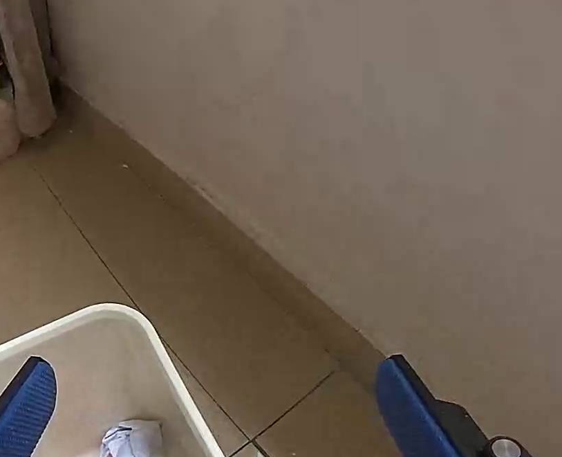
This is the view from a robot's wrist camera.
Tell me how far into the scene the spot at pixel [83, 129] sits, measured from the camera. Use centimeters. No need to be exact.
~89 cm
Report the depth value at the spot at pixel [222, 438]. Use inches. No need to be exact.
~19 in
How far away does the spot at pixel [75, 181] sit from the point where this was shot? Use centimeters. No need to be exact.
~79 cm
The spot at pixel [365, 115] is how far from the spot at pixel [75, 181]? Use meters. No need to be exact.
~0.64 m
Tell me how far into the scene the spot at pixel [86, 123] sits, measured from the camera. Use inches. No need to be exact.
~34 in
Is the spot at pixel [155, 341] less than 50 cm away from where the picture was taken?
yes
